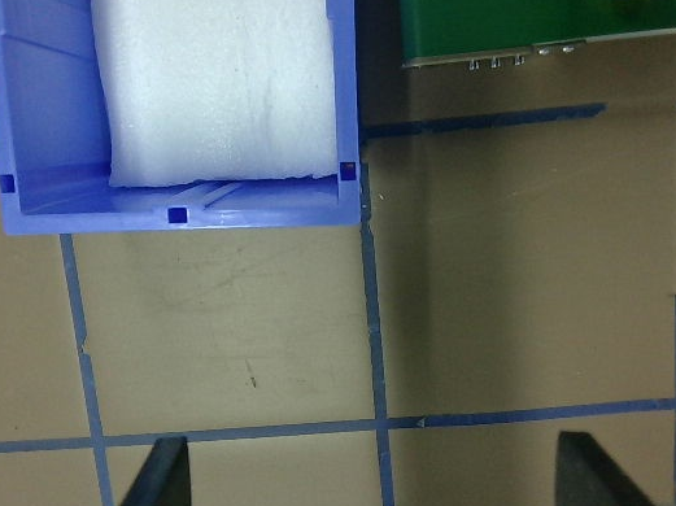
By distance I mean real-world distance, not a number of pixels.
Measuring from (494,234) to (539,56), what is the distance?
0.444 ft

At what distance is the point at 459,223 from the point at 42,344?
355 mm

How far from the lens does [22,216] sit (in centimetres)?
33.0

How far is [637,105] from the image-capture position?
1.472 feet

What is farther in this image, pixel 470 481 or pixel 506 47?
pixel 470 481

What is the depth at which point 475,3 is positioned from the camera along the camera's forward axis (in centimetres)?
36.8

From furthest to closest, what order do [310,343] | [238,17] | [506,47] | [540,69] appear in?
[310,343] > [540,69] > [238,17] > [506,47]

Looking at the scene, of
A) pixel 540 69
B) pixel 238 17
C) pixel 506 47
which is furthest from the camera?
pixel 540 69

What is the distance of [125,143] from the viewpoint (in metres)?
0.425

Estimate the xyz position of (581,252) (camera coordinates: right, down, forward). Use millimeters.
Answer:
(189, -1, 471)

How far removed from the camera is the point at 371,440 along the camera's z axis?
50.6cm

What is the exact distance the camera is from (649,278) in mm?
475

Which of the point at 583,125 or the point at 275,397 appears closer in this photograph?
the point at 583,125

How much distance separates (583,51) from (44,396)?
1.667 ft

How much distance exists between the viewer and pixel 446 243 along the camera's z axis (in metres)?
0.472

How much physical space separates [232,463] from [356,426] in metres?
0.110

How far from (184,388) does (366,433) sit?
0.155 m

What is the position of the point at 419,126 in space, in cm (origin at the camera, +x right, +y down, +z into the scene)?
(6.2, -9.6, 45.4)

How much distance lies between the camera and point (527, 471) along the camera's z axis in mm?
509

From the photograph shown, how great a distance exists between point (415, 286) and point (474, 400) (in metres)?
0.107

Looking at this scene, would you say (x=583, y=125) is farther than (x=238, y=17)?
Yes

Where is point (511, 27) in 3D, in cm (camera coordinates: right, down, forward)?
(10.7, -13.9, 37.0)

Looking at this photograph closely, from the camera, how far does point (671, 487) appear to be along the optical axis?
510 millimetres
